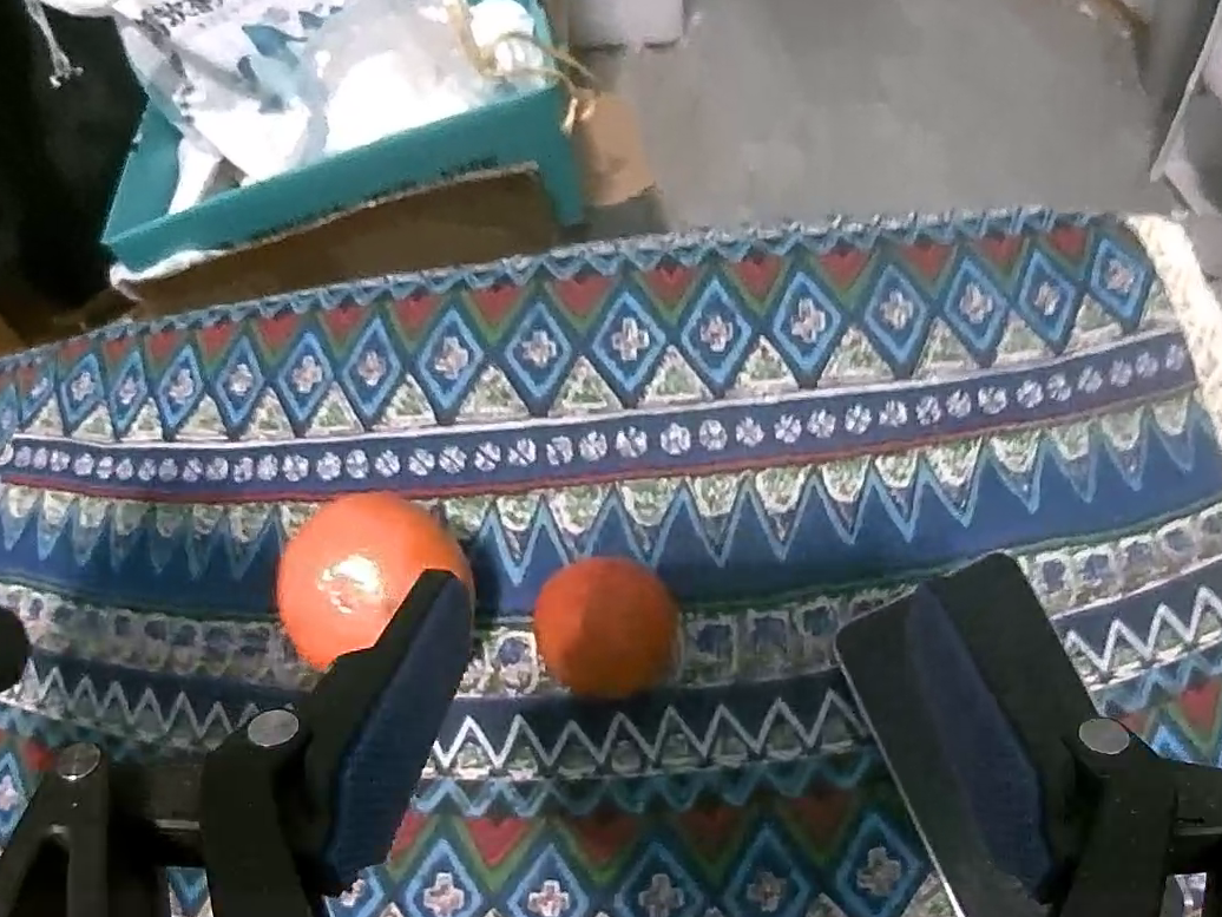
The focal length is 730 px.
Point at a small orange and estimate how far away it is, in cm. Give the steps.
Position in the image: (605, 619)
Opposite edges: (533, 628), (677, 628)
Size in the image = 677 − 533 = 144 px
Physical size ≈ 4.4 cm
Distance = focal length × physical size / size in the image = 730 × 4.4 / 144 = 22.3 cm
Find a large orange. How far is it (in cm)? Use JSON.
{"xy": [356, 561], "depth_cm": 20.9}
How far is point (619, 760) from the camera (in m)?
0.223
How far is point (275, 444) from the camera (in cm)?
28.0
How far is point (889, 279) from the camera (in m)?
0.288
